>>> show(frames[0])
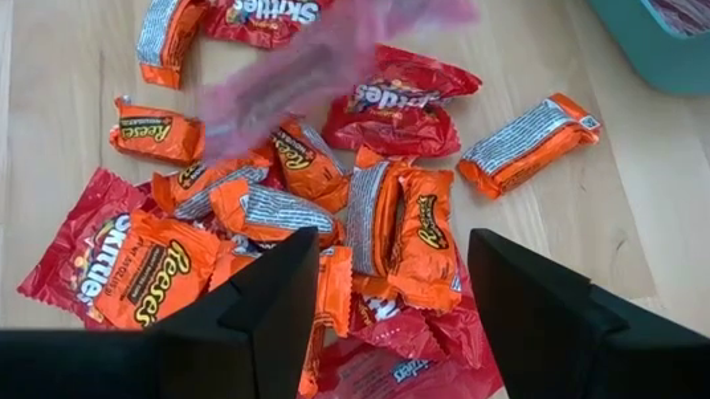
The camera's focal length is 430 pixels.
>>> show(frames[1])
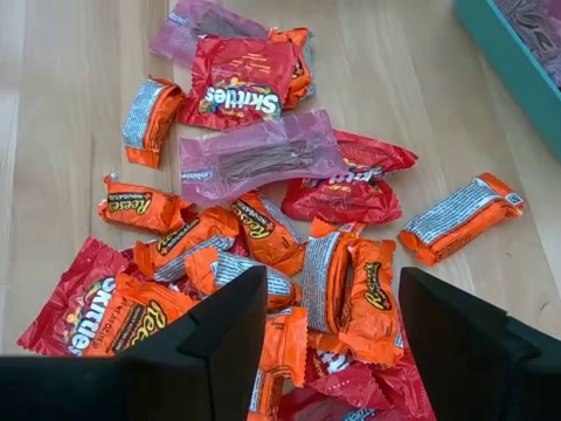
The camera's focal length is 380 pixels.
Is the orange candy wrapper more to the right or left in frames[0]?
Right.
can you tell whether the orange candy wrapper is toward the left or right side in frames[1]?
Right.
